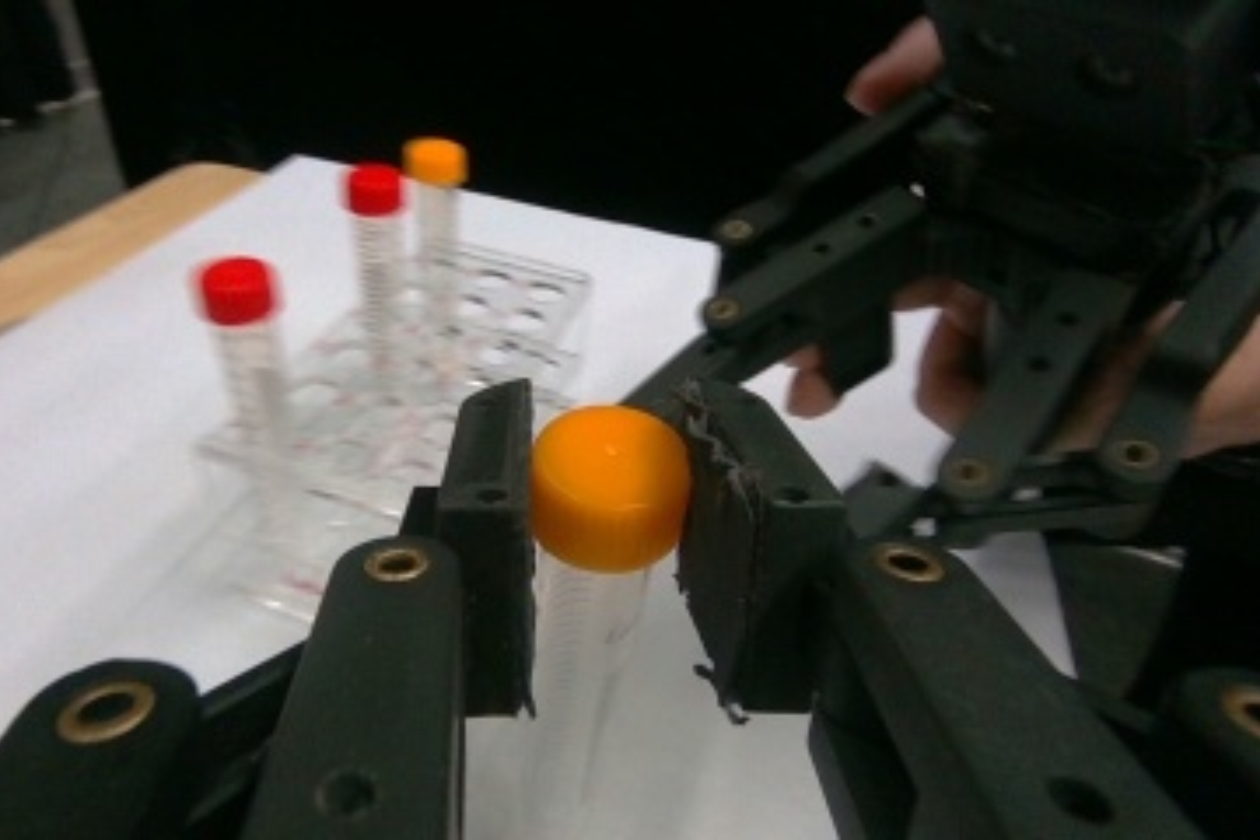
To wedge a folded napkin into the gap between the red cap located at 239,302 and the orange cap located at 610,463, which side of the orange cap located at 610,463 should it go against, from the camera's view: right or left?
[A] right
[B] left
B
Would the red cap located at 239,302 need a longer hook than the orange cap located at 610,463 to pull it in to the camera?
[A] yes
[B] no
A
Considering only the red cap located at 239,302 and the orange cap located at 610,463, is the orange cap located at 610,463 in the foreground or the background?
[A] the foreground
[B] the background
A
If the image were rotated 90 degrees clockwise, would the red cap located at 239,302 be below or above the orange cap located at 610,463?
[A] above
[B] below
A
